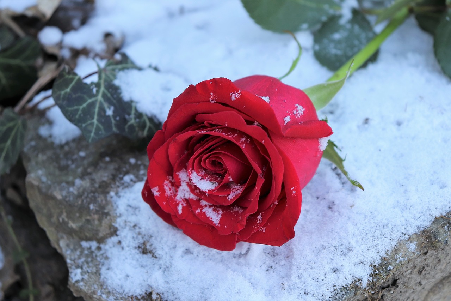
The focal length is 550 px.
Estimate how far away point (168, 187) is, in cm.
21.5
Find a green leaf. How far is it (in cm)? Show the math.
Pixel: (101, 104)
Edge pixels: (55, 80), (154, 131)
Size in the image = sqrt((154 - 55)**2 + (131 - 80)**2) = 111 px
True size ~ 5.4 cm
Depth = focal length * true size / size in the image = 550 * 5.4 / 111 = 26.8 cm
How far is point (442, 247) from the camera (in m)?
0.231
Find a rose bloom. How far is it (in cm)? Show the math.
Pixel: (235, 161)
Edge pixels: (166, 222), (307, 96)
Size in the image = sqrt((307 - 166)**2 + (222 - 96)**2) = 189 px
True size ~ 7.0 cm
Depth = focal length * true size / size in the image = 550 * 7.0 / 189 = 20.4 cm
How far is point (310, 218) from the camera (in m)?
0.239
